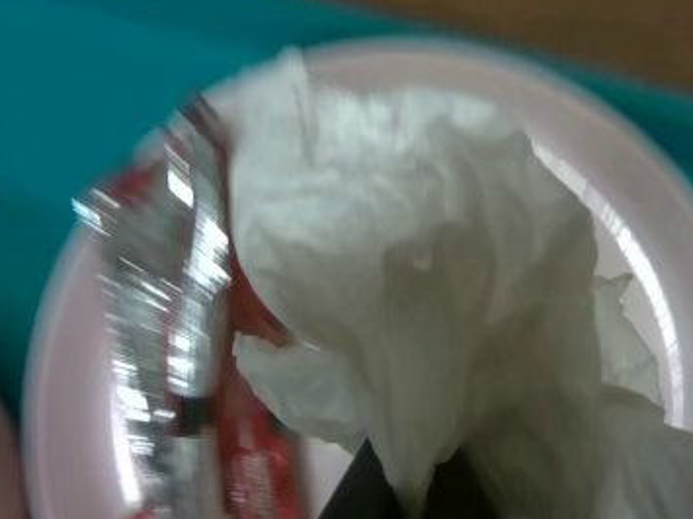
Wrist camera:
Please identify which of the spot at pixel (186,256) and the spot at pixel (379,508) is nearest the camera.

the spot at pixel (379,508)

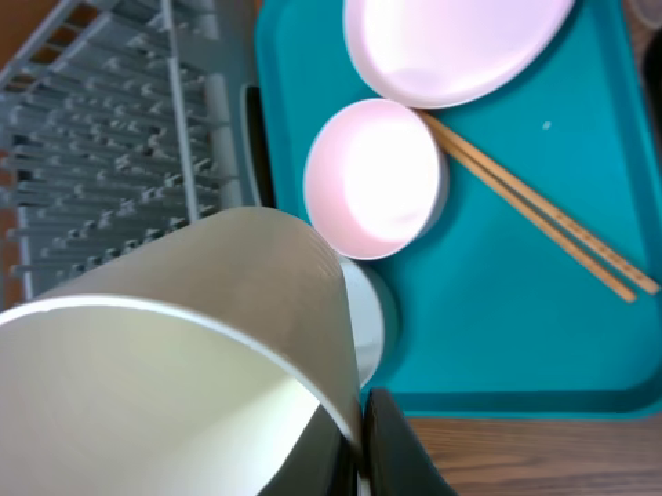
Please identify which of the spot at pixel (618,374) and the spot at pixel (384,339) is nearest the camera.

the spot at pixel (618,374)

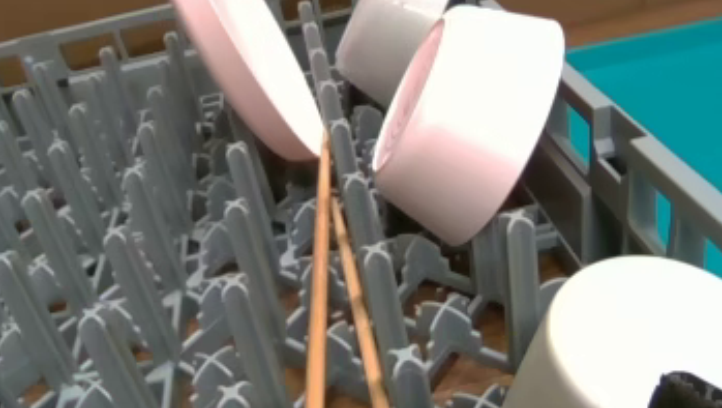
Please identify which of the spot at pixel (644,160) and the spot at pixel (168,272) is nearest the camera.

the spot at pixel (644,160)

